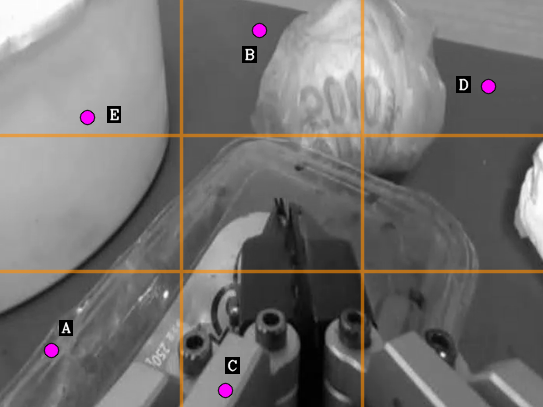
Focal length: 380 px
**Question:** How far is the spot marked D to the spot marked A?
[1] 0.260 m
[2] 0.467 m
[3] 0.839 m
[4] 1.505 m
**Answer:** [1]

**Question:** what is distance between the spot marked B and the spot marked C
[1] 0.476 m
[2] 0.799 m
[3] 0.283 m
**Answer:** [3]

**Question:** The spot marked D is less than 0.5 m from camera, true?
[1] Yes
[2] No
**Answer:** [1]

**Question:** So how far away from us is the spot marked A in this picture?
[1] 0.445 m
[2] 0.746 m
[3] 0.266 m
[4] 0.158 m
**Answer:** [4]

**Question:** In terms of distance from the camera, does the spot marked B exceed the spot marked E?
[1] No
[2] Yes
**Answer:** [2]

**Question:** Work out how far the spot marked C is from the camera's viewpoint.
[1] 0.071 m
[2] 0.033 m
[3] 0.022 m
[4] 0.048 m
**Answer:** [1]

